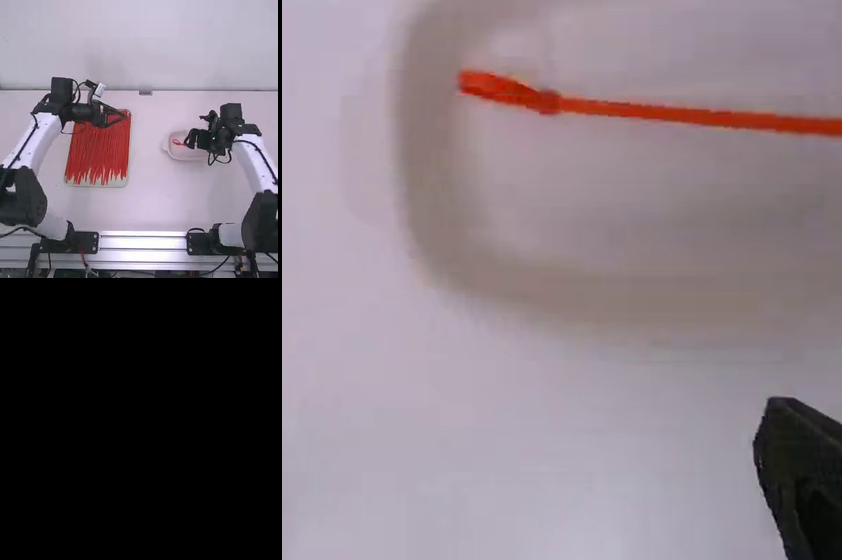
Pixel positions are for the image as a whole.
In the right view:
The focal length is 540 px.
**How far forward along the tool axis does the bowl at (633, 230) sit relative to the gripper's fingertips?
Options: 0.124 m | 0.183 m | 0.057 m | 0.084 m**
0.124 m

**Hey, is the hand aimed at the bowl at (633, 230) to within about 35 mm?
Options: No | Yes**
No

